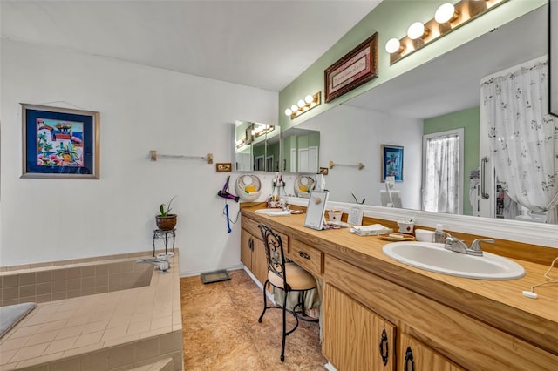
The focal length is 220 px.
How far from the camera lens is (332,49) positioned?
7.59ft

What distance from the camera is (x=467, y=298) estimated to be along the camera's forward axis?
0.69 meters

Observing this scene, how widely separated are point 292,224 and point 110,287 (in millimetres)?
2061

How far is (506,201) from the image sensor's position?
1.08 metres

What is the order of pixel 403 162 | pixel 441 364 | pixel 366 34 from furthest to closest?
pixel 366 34
pixel 403 162
pixel 441 364

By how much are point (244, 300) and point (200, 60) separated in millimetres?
2715

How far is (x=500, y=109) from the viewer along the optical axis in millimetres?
1097

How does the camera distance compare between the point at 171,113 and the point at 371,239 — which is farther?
the point at 171,113

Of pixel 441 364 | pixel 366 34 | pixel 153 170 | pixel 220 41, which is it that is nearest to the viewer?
pixel 441 364

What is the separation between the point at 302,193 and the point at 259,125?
3.83 feet

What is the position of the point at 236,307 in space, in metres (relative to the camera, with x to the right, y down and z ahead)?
(-0.41, 1.20, 2.18)

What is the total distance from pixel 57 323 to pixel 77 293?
94 centimetres

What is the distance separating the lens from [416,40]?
1.50 meters

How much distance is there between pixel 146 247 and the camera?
2.67 m

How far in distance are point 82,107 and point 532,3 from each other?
3.57 m

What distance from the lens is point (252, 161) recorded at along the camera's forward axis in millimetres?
3170

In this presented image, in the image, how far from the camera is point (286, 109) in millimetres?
3221

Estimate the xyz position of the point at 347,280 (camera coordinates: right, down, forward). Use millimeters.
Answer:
(369, 514, 1199)

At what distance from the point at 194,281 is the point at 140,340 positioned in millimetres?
1578

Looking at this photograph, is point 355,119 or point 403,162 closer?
point 403,162

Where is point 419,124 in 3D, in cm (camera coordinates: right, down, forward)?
(95, -41, 150)

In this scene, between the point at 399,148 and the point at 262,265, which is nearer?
the point at 399,148

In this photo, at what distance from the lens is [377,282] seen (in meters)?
1.02
